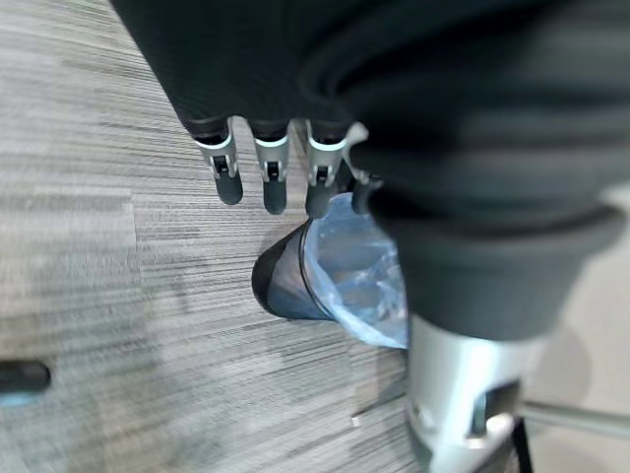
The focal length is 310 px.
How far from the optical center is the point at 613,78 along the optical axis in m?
0.04

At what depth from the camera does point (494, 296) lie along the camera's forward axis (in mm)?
65

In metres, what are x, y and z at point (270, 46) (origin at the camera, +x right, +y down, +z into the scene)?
(-0.011, -0.043, 0.063)

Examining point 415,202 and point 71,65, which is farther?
point 71,65

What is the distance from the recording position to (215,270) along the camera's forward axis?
62.9 centimetres

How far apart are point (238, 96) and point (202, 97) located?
0.037 ft

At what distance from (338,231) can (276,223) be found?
0.25 metres

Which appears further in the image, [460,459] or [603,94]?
[460,459]

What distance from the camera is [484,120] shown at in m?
0.05

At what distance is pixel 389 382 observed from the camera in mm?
816

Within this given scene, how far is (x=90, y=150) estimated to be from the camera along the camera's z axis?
0.56 meters

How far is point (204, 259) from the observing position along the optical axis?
0.62 metres

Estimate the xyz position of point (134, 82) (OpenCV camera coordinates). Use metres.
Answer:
(-0.373, -0.343, 0.616)

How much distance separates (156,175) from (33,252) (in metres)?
0.23

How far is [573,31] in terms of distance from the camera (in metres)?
0.04

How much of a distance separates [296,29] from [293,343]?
2.230ft

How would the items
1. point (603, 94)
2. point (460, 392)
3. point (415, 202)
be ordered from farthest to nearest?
point (460, 392) → point (415, 202) → point (603, 94)

